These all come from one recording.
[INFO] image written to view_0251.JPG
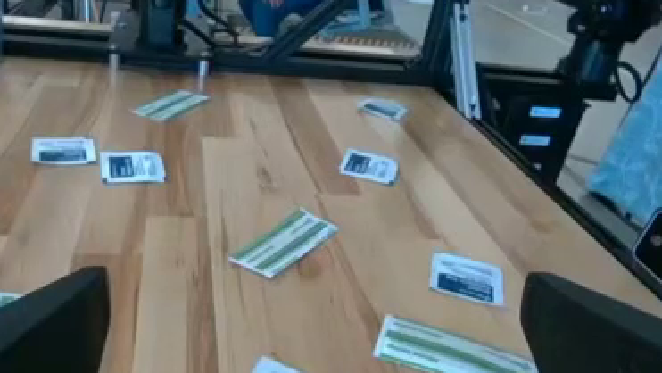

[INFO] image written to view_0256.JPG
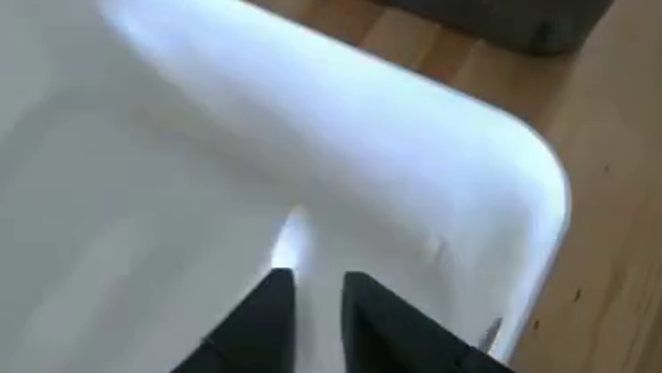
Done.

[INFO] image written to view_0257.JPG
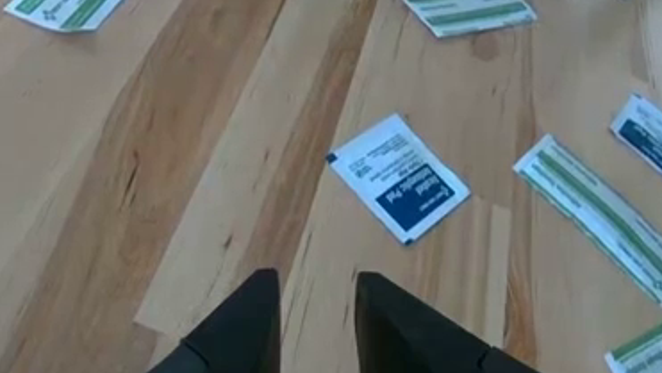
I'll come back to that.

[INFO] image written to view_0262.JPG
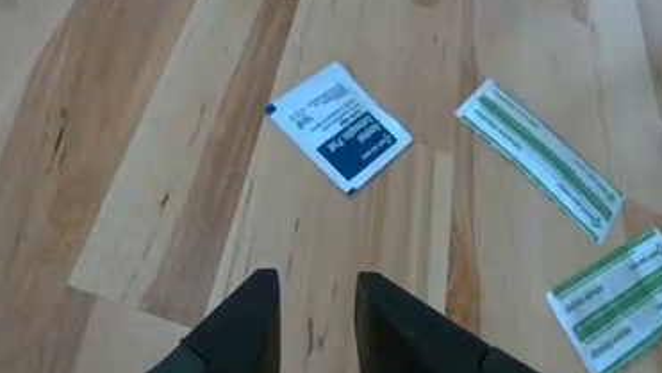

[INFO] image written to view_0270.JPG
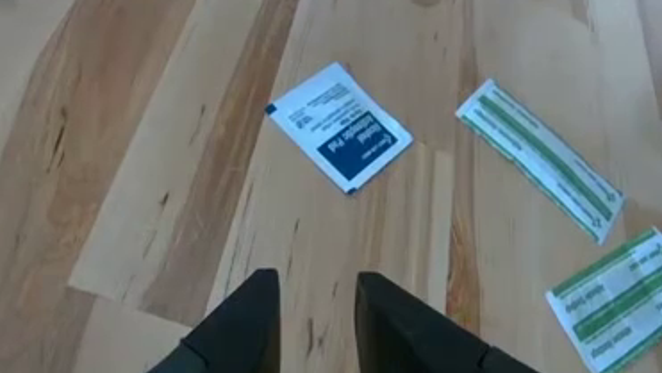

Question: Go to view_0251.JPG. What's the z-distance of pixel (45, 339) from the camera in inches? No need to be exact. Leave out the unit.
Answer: 3

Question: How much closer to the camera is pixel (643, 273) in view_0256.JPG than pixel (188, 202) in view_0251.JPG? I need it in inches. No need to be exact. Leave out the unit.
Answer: 9

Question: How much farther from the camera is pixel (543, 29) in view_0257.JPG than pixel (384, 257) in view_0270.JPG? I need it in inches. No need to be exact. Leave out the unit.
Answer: 5

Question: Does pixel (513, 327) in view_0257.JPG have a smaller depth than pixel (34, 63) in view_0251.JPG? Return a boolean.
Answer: true

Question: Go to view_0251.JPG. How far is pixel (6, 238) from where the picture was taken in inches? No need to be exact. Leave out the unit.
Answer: 14

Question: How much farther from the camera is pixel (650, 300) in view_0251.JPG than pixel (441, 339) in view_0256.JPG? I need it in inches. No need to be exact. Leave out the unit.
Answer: 14

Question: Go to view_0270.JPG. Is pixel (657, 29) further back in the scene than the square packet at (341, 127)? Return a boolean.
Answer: true

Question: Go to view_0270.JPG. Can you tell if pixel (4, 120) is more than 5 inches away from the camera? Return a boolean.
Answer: true

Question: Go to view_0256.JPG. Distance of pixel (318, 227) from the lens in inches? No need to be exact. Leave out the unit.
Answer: 8

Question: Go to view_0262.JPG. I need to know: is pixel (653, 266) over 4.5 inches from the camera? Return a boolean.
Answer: true

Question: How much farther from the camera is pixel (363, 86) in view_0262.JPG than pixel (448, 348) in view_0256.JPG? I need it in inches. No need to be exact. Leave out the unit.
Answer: 8

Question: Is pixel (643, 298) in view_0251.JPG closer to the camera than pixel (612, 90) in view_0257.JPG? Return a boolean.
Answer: false

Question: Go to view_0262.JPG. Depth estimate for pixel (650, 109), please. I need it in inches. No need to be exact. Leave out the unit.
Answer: 14

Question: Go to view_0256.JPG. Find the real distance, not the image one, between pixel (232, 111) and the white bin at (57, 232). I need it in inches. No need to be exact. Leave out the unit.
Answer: 3

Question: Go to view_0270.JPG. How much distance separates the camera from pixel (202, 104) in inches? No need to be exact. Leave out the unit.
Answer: 9

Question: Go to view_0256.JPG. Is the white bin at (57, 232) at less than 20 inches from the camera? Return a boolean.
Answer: true

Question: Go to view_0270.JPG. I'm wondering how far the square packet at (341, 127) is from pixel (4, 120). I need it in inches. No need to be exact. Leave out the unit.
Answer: 5

